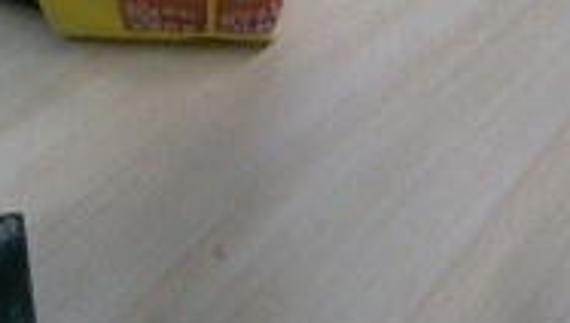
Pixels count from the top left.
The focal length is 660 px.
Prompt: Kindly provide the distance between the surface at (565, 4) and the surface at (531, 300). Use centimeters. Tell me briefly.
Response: About 8.2 cm, straight-line.

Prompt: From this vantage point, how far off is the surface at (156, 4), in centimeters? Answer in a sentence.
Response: It's roughly 12.6 cm from the lens.

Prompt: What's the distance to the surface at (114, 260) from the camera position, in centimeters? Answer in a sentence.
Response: I'd say 12.3 cm.

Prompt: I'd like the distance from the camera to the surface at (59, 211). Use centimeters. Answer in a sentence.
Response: That's 12.7 cm.

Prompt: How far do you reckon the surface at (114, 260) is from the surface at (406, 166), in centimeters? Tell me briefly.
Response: Close to 6.2 cm.

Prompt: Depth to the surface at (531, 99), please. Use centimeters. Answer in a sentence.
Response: It's about 15.0 cm away.

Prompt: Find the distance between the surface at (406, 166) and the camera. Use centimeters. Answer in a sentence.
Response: The depth is 13.8 cm.

